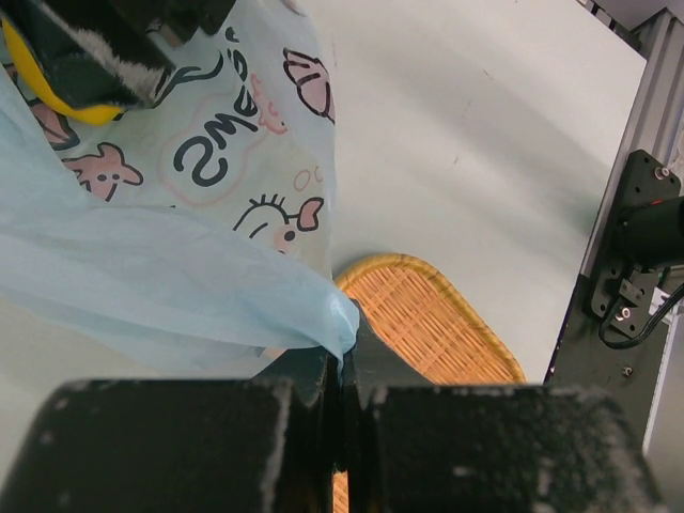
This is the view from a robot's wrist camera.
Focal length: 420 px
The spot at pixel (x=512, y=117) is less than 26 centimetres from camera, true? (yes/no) no
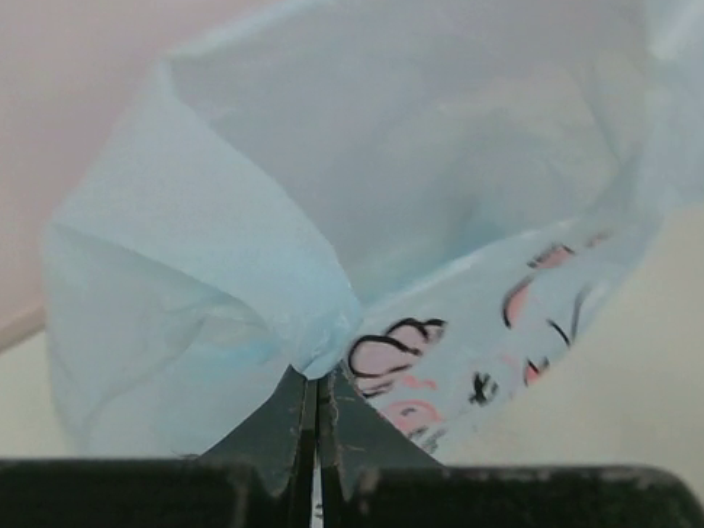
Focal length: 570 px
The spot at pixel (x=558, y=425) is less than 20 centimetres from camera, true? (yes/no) no
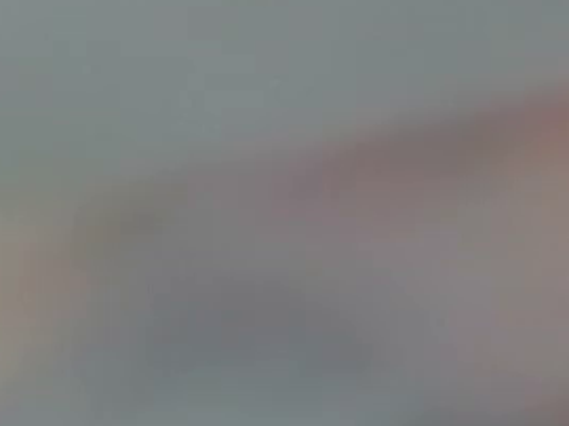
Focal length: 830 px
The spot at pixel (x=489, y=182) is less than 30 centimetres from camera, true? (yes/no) yes
